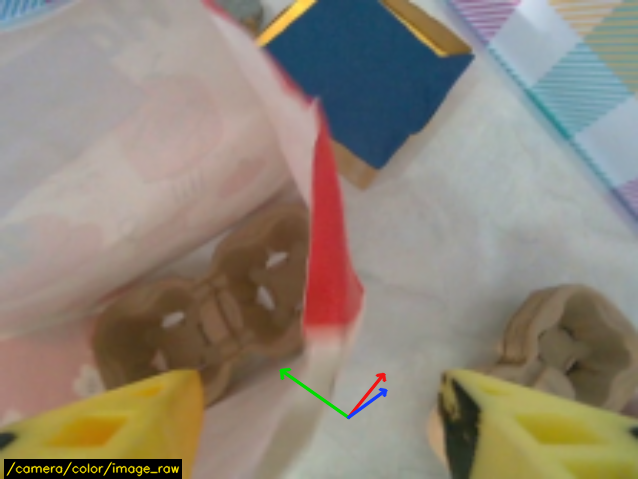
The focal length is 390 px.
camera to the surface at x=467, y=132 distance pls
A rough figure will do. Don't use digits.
Forty-nine centimetres
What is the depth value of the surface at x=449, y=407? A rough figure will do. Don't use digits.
Nine centimetres
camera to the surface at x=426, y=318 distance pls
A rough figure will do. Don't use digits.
Forty-two centimetres
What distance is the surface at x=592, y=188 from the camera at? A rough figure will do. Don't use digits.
Fifty centimetres
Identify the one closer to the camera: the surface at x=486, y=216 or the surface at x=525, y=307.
The surface at x=525, y=307
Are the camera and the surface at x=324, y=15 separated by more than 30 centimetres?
Yes
